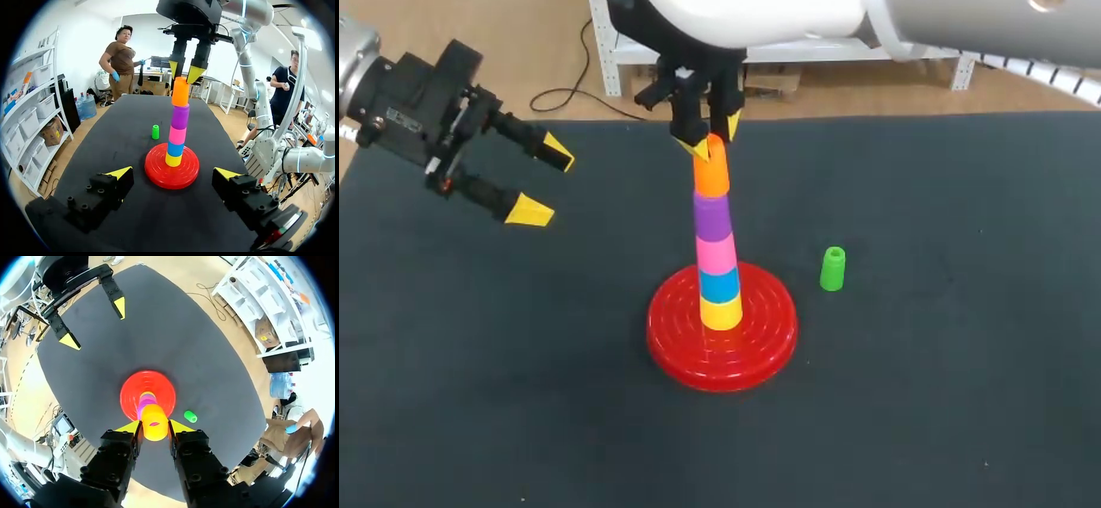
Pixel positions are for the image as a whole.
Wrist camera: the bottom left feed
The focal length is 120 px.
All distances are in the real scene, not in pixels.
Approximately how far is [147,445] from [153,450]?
0.097 feet

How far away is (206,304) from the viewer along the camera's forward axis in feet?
3.912

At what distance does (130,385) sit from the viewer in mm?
327

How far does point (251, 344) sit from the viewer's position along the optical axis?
4.270 feet

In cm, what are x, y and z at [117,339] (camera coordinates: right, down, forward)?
(-16.1, -14.0, 33.8)

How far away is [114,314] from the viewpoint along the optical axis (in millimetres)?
331

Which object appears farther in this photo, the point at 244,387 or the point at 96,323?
the point at 244,387

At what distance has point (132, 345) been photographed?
0.347 m

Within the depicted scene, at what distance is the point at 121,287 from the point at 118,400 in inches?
17.47

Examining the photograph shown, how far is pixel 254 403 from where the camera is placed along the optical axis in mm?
451

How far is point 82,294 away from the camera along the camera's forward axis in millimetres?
902

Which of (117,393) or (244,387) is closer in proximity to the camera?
(117,393)

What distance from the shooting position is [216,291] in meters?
1.113

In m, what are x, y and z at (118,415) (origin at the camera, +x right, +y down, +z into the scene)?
(-0.158, 0.109, 0.343)

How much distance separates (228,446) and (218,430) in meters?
0.133

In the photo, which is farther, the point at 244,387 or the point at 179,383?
the point at 244,387

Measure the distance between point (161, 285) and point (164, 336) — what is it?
0.246 meters
